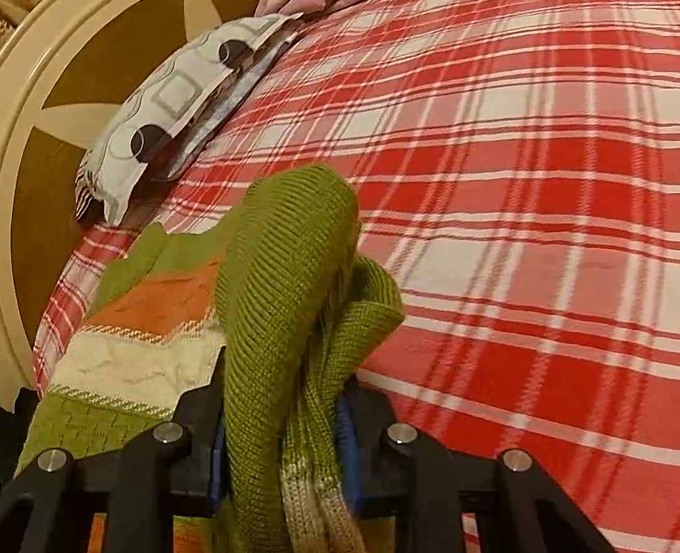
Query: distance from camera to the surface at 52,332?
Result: ~62.0 cm
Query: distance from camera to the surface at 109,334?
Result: ~18.2 cm
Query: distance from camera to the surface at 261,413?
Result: ~8.5 cm
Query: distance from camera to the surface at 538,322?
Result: ~18.9 cm
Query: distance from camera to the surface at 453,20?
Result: ~43.6 cm
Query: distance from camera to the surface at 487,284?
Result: ~22.0 cm
